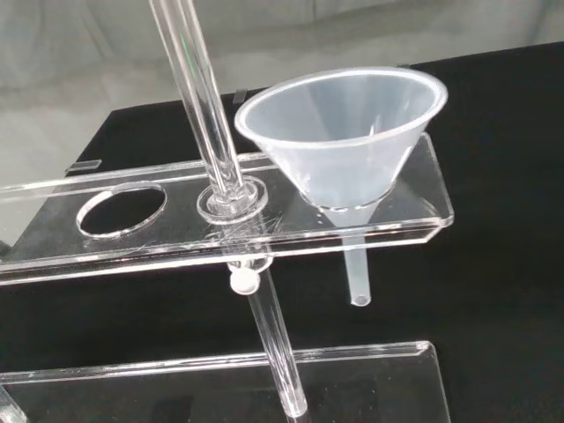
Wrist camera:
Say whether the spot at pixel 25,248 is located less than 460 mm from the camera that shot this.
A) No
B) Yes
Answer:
B
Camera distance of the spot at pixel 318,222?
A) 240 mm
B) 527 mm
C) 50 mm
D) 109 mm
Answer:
A
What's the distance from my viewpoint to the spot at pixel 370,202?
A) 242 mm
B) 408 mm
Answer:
A
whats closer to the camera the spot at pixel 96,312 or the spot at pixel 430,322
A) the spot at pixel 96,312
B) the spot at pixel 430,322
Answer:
B
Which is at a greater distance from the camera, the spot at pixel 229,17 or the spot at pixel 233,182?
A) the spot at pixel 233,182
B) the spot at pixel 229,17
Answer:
B
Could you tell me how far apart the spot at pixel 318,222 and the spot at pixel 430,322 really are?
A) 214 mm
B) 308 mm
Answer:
A
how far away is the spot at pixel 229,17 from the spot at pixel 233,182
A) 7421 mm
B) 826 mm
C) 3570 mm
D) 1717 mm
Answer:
B
